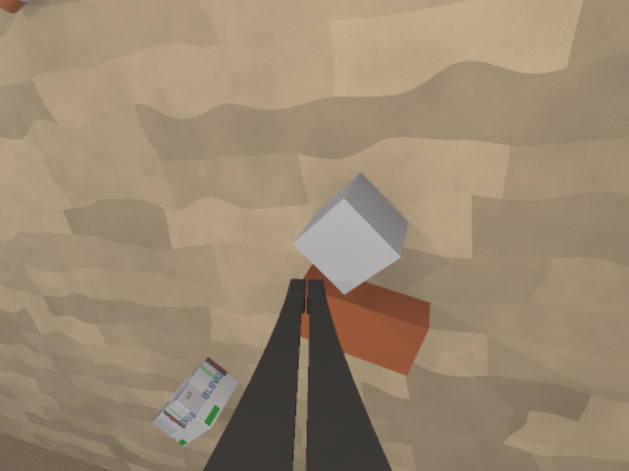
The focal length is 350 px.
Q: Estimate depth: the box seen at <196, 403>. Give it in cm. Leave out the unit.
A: 30.1
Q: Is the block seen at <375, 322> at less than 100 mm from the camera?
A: No
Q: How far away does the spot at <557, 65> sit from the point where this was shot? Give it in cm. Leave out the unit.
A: 15.4
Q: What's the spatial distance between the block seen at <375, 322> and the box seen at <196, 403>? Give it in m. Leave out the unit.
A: 0.186
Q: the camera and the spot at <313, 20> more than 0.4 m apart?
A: No
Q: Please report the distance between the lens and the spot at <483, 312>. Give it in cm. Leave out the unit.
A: 22.0
